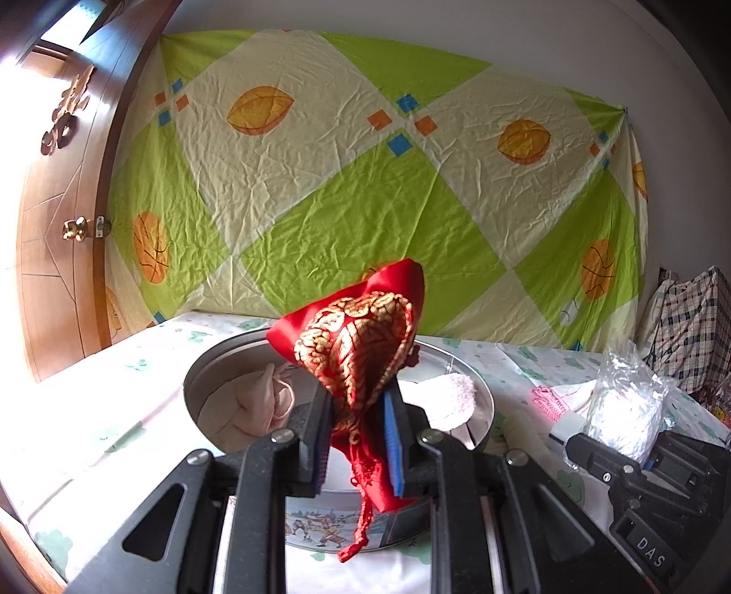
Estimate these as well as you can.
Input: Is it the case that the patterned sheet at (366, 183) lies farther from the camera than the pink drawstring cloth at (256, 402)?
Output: yes
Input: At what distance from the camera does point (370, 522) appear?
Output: around 10.5 centimeters
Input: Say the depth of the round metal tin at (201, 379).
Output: around 22.5 centimeters
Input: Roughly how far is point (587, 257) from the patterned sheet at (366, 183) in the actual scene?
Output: around 55.6 centimeters
